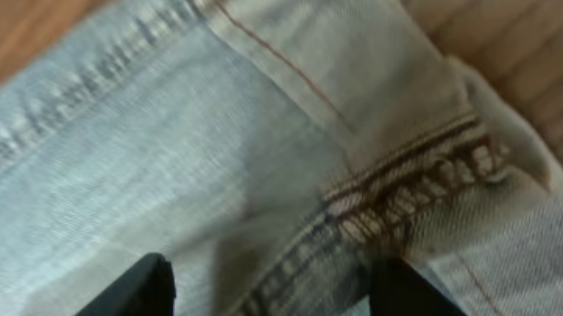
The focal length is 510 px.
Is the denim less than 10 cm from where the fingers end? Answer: Yes.
